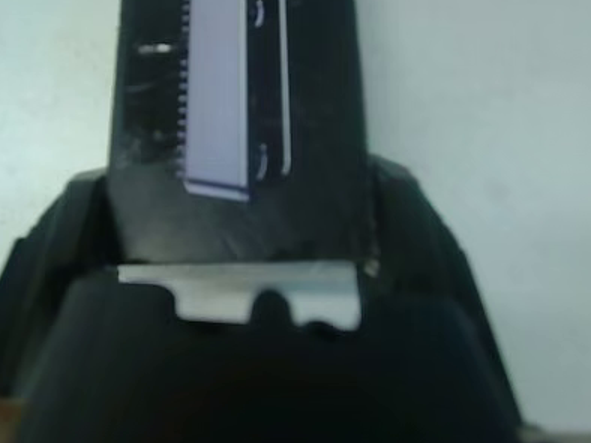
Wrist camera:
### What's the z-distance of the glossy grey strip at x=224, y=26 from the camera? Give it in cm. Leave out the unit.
10.1

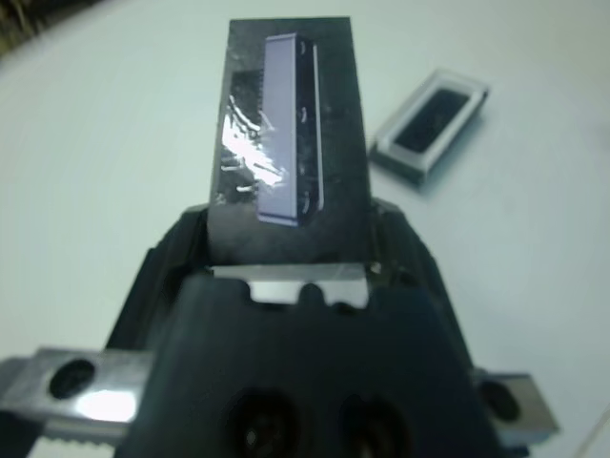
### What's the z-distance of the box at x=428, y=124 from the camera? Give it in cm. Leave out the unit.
21.5

